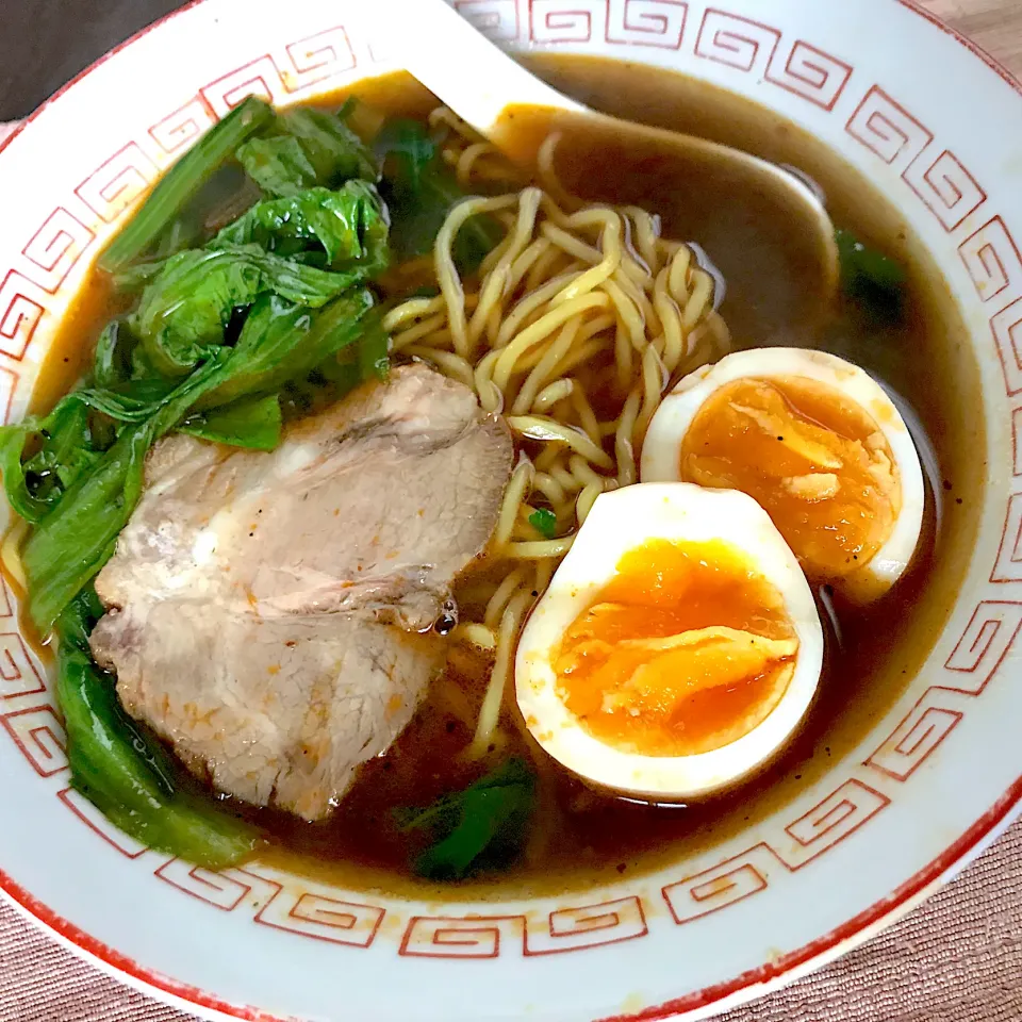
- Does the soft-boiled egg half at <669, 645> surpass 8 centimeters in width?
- No
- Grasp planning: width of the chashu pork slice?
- I'd estimate 6.7 centimeters.
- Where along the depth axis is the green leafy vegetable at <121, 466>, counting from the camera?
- It's about 25.8 centimeters away.
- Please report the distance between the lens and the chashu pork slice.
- About 25.9 centimeters.
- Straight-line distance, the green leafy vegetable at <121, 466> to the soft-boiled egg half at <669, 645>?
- 10.8 centimeters
